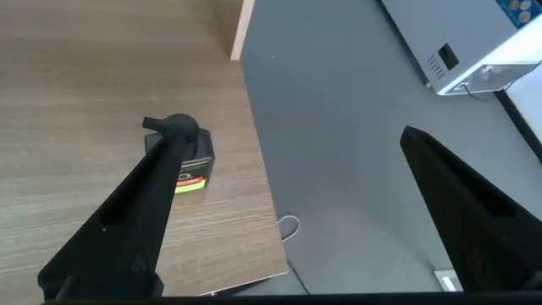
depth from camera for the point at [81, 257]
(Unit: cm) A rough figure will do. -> 7
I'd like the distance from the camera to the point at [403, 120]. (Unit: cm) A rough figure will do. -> 164
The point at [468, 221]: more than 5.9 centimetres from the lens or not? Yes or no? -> yes
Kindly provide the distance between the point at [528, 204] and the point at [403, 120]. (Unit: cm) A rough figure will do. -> 97
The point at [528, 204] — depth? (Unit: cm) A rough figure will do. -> 171
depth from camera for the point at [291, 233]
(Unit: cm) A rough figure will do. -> 116
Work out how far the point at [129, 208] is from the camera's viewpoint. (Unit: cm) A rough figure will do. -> 8
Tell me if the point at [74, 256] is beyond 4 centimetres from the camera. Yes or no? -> yes
